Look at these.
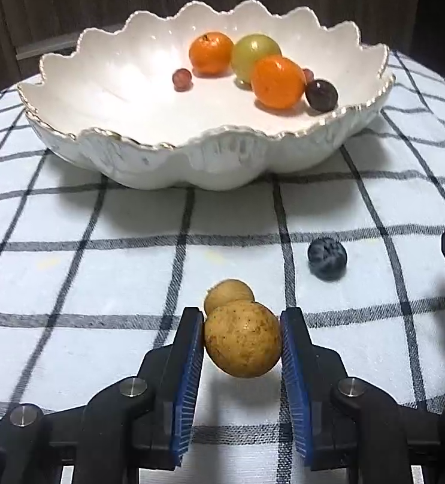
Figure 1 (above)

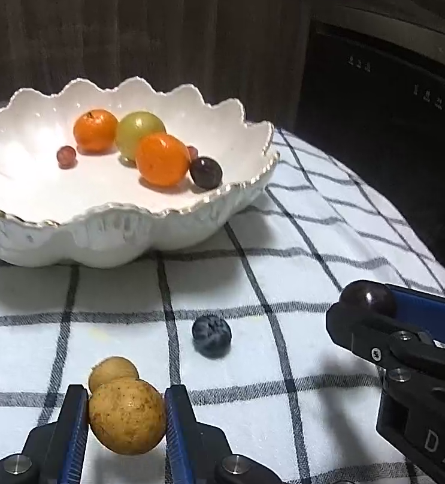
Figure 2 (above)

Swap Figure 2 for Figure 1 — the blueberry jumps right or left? right
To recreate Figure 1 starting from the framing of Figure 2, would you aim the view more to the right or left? left
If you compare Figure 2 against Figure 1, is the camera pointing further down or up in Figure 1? down
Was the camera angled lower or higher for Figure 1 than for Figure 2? lower
